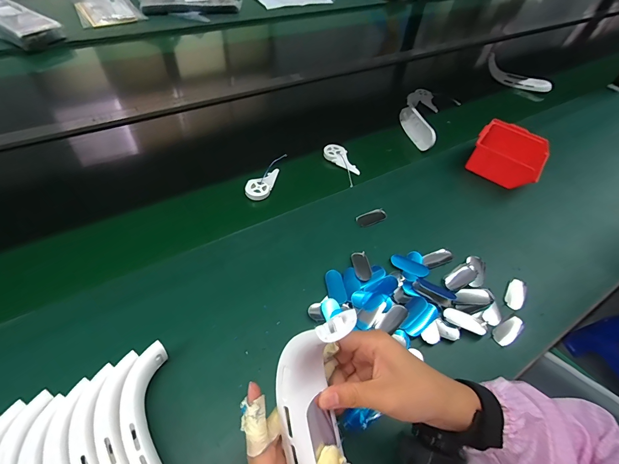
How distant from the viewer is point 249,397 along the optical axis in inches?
9.40

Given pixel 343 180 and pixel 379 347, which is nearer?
pixel 379 347

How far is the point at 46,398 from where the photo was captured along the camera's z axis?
332 millimetres

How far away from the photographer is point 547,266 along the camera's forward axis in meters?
0.528

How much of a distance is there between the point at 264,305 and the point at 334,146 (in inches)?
15.16

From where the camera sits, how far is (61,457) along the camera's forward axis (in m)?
0.295

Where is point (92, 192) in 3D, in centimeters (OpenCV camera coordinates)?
(-126.9, -23.1, 190.3)

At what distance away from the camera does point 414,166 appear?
668 millimetres

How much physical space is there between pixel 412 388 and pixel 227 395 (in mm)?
225

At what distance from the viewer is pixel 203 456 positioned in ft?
1.128

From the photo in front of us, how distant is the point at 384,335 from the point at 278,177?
1.396 ft

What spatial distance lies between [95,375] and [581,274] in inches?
27.41

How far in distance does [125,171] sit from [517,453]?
231.0cm

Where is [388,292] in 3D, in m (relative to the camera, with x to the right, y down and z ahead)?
(0.115, 0.089, 0.474)

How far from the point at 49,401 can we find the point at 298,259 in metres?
0.327

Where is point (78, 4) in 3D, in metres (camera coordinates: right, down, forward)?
(-0.717, -0.708, 1.012)

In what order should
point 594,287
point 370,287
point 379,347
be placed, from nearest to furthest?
1. point 379,347
2. point 370,287
3. point 594,287

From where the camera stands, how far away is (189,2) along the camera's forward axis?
1.087 m

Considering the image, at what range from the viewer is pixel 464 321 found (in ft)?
1.458

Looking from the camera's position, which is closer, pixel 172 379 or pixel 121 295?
pixel 172 379

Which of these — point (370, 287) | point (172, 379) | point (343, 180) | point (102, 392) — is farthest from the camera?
point (343, 180)

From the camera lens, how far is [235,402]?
380mm

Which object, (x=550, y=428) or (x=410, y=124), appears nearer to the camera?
(x=550, y=428)
